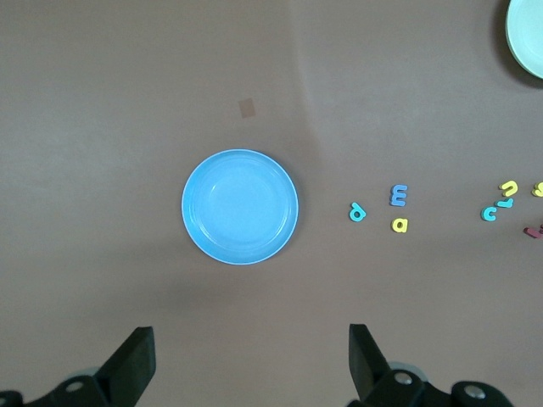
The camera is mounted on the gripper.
side shift to align with the blue plate at (239, 207)	Left by 2 inches
Vertical direction from the gripper's centerline to the blue plate at (239, 207) in wrist view	Up
end effector to the blue plate at (239, 207) axial	16 inches
